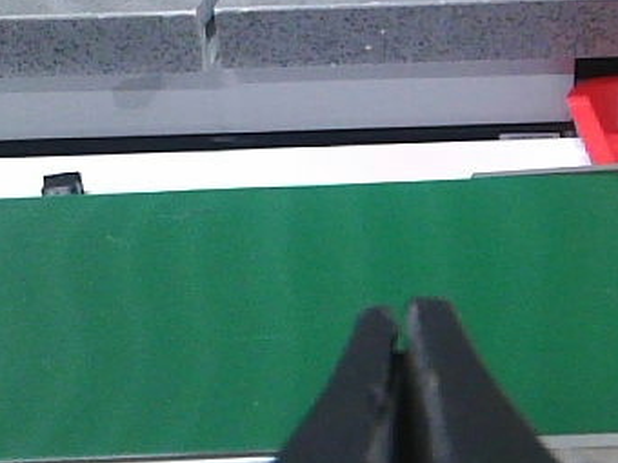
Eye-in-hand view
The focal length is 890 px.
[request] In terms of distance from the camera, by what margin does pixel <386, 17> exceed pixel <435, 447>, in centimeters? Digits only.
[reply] 42.8
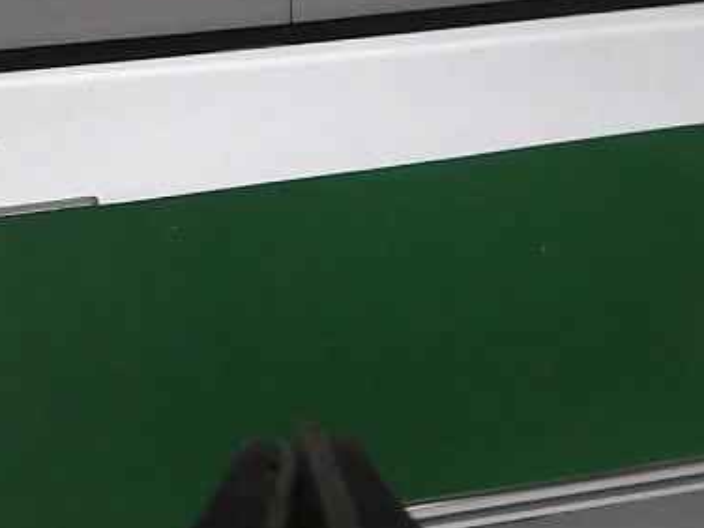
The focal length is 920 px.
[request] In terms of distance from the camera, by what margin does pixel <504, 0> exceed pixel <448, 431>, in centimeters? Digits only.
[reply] 25.9
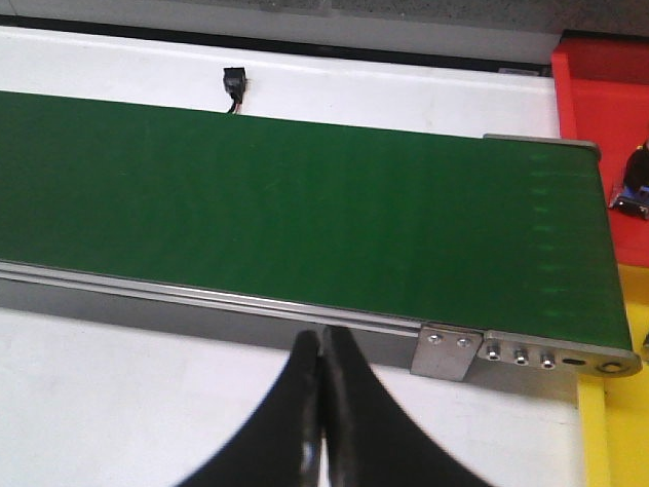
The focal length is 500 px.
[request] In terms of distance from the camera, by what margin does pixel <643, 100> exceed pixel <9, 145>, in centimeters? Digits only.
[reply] 10.8
